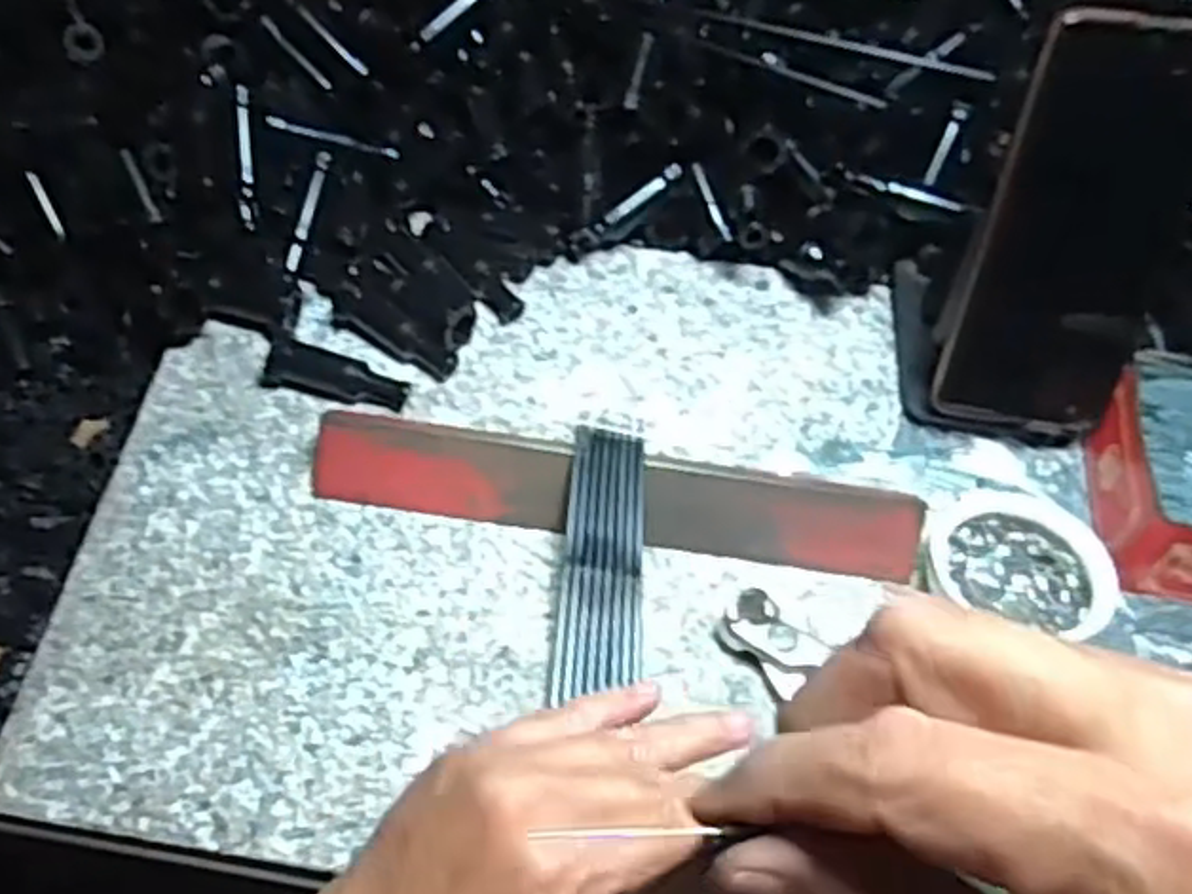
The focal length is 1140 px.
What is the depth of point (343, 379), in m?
0.513
